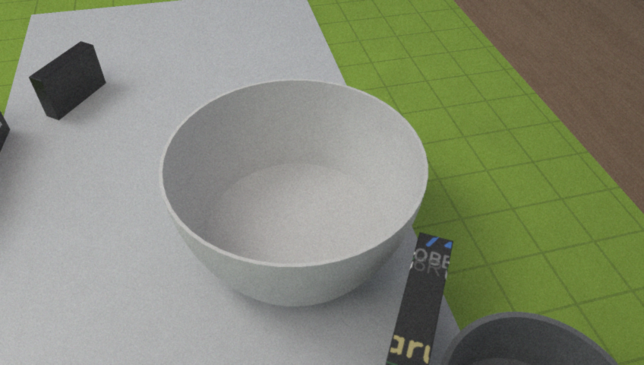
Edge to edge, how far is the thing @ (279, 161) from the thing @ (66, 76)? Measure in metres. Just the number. 0.168
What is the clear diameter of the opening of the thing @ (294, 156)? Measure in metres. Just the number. 0.168
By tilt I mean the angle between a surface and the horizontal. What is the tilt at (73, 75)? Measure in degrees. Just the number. 90
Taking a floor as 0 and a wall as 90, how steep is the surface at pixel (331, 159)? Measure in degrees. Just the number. 65
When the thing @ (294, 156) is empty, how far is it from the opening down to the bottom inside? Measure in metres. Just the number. 0.071
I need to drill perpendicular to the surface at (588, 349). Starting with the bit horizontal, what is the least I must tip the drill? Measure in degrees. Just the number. 6
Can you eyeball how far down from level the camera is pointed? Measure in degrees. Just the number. 46
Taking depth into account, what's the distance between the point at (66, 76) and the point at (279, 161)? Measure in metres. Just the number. 0.211
